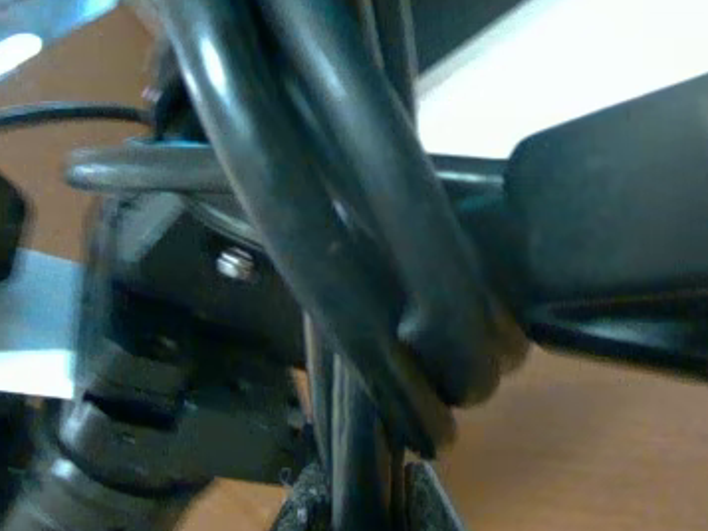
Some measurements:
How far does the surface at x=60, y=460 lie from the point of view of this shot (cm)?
The camera is 18 centimetres from the surface at x=60, y=460.
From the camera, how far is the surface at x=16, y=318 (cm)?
Roughly 16 centimetres from the viewpoint.
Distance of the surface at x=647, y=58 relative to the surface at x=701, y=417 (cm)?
Close to 35 centimetres.
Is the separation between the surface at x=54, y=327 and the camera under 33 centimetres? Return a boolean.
true
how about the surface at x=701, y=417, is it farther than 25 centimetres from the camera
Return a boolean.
true
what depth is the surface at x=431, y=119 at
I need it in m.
It's 0.85 metres away.
